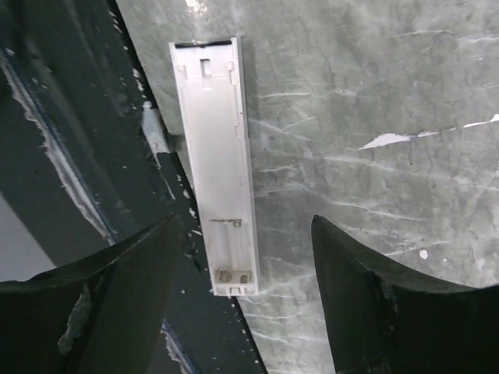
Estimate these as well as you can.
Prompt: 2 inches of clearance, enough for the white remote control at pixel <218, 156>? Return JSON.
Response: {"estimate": true}

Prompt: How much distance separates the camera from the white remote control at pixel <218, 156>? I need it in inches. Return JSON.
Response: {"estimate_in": 6.6}

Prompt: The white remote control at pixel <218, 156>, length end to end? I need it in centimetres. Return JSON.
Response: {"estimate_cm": 15.0}

